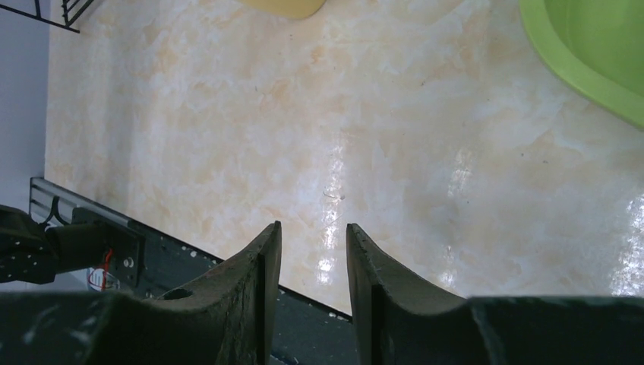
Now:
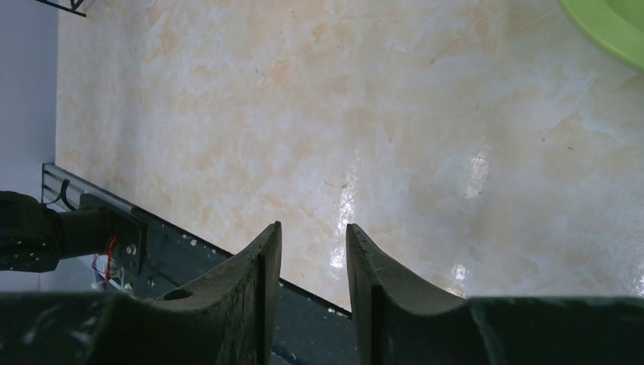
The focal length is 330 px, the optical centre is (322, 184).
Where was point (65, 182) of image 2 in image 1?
[56, 197]
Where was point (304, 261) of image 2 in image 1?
[305, 270]
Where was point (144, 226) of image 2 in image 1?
[142, 238]
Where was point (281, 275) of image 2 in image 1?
[281, 280]
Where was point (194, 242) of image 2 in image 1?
[193, 253]
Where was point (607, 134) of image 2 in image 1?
[576, 150]
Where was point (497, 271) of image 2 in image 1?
[485, 273]
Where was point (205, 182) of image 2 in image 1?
[205, 194]
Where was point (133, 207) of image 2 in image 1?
[129, 221]
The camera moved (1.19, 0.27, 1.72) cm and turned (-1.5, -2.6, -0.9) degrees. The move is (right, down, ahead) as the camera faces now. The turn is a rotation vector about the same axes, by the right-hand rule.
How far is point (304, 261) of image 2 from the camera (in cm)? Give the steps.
Match in image 1: (305, 270)
Lens distortion: small
Corrected for the turn = (305, 270) rotated by (1.5, 2.6, 0.9) degrees = (319, 261)
Disparity in x = 319 - 304 = 15 px
Pixels from centre = 319 - 322 = -3 px
Depth = (focal length * move right - pixels from centre * move ahead) / disparity = (330 * 1.19 - (-3) * 1.72) / 15 = (392.7 - (-5.16)) / 15 = 397.86 / 15 = 26.5 cm
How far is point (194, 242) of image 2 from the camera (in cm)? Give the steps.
Match in image 1: (193, 253)
Lens distortion: small
Corrected for the turn = (193, 253) rotated by (1.5, 2.6, 0.9) degrees = (210, 241)
Disparity in x = 210 - 194 = 16 px
Pixels from centre = 210 - 322 = -112 px
Depth = (focal length * move right - pixels from centre * move ahead) / disparity = (330 * 1.19 - (-112) * 1.72) / 16 = (392.7 - (-192.64)) / 16 = 585.34 / 16 = 36.6 cm
